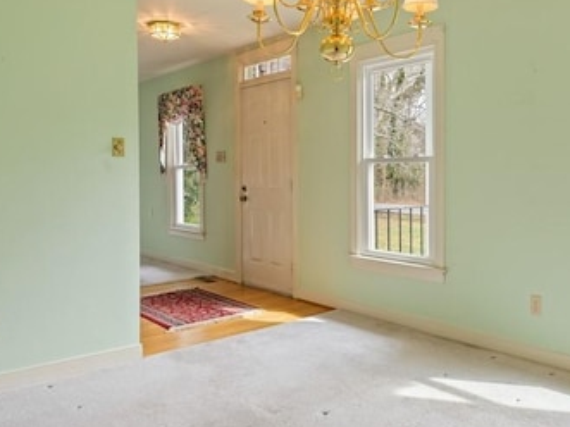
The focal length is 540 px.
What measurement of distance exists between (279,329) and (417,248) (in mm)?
1198

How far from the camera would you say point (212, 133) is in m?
6.20

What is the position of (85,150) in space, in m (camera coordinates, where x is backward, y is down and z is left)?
(-3.48, -0.39, 1.18)

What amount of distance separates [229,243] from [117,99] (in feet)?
9.01

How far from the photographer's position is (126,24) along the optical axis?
357cm

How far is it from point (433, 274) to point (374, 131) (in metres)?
1.28

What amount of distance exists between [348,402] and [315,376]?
408mm

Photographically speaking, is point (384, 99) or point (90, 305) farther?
point (384, 99)

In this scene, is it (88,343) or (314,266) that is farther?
(314,266)

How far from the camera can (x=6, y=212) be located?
326 centimetres

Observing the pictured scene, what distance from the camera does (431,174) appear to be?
12.3 feet

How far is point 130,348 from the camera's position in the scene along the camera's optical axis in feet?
12.1

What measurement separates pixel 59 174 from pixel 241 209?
2.56 metres

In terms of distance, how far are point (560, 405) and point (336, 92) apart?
115 inches

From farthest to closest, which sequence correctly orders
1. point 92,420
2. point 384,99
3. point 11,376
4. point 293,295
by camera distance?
point 293,295
point 384,99
point 11,376
point 92,420

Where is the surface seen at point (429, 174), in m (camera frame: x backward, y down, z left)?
(-3.77, -0.28, -1.05)

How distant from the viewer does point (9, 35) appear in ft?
10.6

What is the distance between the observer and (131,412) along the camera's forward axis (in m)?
2.85

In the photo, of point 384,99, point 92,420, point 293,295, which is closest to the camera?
point 92,420

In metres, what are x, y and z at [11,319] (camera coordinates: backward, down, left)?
(-3.30, 0.57, 1.47)

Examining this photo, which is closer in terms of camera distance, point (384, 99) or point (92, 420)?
point (92, 420)

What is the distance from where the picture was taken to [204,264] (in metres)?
6.60

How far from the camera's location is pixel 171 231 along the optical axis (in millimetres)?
7168
